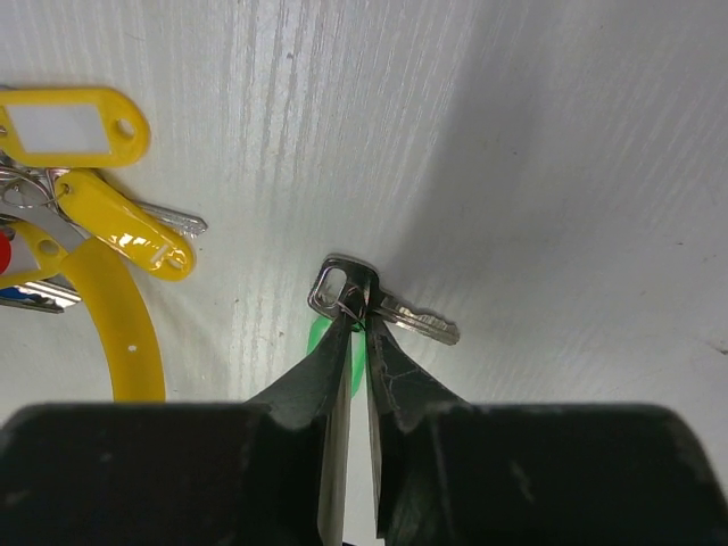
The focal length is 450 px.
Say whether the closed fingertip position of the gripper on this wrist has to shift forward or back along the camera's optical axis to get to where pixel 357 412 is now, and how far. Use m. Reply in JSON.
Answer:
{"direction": "forward", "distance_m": 0.038}

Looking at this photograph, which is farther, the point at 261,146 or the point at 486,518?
the point at 261,146

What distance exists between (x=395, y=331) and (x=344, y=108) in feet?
0.253

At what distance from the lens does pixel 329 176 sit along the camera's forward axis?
4.96 inches

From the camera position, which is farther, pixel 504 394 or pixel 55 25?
pixel 504 394

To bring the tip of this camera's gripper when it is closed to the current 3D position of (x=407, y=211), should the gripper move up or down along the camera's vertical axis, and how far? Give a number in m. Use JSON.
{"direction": "up", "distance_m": 0.035}

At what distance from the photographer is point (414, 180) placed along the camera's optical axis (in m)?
0.122

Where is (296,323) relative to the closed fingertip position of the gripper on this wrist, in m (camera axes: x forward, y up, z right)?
(0.013, -0.001, -0.023)

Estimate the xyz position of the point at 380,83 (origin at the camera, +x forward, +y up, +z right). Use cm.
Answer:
(10.9, 4.7, 0.4)

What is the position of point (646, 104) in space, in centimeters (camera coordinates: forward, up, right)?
(10.1, 3.9, 6.5)

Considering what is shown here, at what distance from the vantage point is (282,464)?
4.7 cm

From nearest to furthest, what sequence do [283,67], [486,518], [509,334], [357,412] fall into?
[486,518], [283,67], [509,334], [357,412]

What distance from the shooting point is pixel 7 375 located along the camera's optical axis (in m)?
0.221

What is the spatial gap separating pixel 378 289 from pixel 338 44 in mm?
72

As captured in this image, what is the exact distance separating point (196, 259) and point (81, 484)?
0.426 feet

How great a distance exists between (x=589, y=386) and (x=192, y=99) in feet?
0.514

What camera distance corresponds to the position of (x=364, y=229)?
0.134 metres

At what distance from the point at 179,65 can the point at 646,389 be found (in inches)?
6.96

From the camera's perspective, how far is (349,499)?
23.2 cm

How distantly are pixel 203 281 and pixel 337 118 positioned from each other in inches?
3.11

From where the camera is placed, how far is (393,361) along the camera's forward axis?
102 millimetres

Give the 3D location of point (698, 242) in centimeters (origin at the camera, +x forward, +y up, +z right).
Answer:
(11.8, 0.9, 9.0)

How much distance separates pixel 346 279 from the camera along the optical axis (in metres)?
0.143

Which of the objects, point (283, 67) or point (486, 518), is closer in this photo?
point (486, 518)

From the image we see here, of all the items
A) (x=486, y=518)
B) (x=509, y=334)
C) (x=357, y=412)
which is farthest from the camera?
(x=357, y=412)

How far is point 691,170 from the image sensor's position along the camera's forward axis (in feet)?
0.352

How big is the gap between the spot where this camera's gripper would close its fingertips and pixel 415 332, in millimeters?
21
